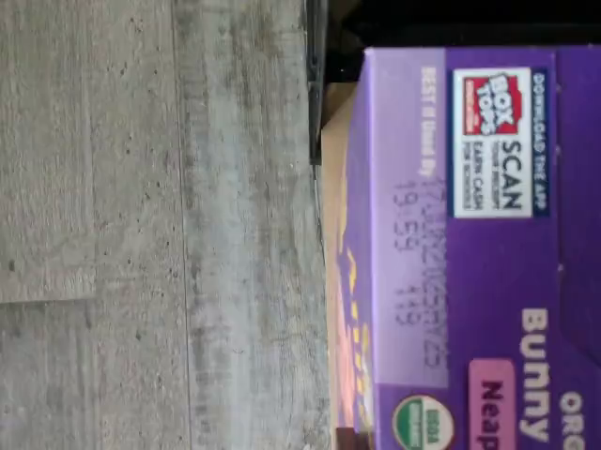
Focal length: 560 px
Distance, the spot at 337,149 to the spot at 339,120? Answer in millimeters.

15 mm

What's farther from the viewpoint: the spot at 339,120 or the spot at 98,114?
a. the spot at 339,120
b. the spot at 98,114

b. the spot at 98,114

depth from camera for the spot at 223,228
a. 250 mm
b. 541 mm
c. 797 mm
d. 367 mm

d. 367 mm

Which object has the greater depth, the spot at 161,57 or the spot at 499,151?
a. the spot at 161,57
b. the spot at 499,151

a. the spot at 161,57

